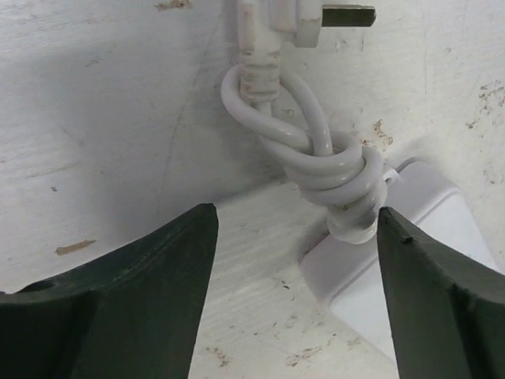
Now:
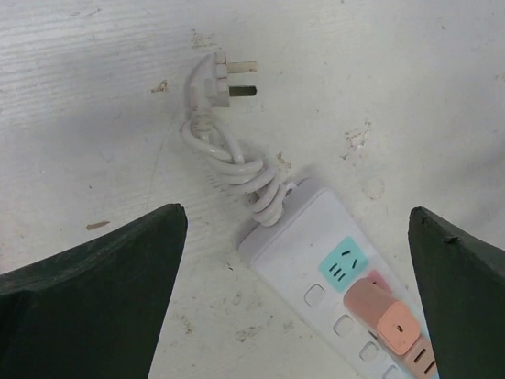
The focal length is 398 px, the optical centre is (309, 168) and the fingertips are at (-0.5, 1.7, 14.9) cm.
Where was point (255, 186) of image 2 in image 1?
[348, 196]
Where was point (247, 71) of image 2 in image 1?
out of view
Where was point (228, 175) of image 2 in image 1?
[304, 174]
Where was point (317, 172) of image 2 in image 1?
[427, 150]
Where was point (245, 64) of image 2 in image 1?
out of view
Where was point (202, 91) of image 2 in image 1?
[264, 15]
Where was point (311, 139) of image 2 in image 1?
[429, 98]
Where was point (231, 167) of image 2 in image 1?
[309, 160]
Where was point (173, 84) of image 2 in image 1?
out of view
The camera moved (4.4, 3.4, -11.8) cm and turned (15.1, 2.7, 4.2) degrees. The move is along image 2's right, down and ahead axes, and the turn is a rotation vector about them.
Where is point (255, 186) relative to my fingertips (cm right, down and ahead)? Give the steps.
Same point in image 1: (348, 196)
Lens distortion: small
With the camera's turn undone = (348, 196) rotated by (-15.1, -2.7, -4.2) degrees = (337, 303)
Parallax in y = 303 - 186 = 117 px
Pixels from centre = 303 - 168 = 135 px
Depth = (focal length * move down - pixels from centre * move ahead) / parallax = (398 * 3.4 - 135 * (-11.8)) / 117 = (1353.2 - (-1593)) / 117 = 2946.2 / 117 = 25.2 cm
Right of the camera = (x - centre x) * depth / focal length = (255 - 309) * 25.2 / 398 = -3.4 cm
Down from the camera = (y - centre y) * depth / focal length = (186 - 168) * 25.2 / 398 = 1.1 cm
Offset = (right, down, depth) - fingertips = (-3.4, 1.1, 25.2) - (-0.5, 1.7, 14.9) = (-2.9, -0.6, 10.3) cm
Would the fingertips close on that exact spot? no
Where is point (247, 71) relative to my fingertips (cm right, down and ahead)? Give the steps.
Same point in image 1: out of view, so can't triangulate
Estimated depth: about 25.0 cm
Right of the camera = (x - centre x) * depth / focal length = (247 - 309) * 25.0 / 398 = -3.9 cm
Down from the camera = (y - centre y) * depth / focal length = (71 - 168) * 25.0 / 398 = -6.1 cm
Offset = (right, down, depth) - fingertips = (-3.9, -6.1, 25.0) - (-0.5, 1.7, 14.9) = (-3.4, -7.8, 10.1) cm
Would the fingertips close on that exact spot? no
